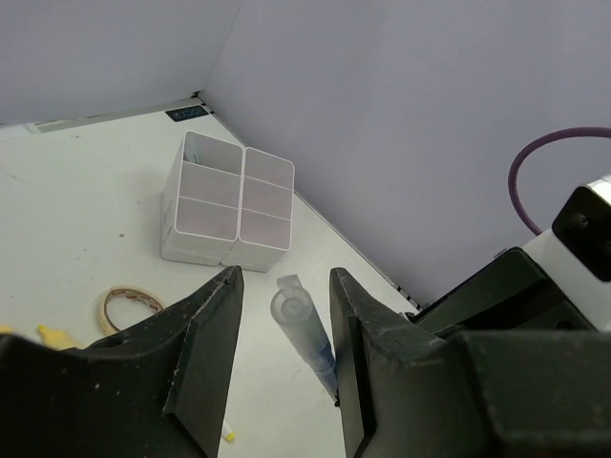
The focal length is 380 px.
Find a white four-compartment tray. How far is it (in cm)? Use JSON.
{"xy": [227, 195], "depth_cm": 58.7}
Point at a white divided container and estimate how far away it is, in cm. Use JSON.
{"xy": [202, 195], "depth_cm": 57.5}
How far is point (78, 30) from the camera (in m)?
0.552
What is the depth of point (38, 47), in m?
0.525
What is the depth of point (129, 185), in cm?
61.0
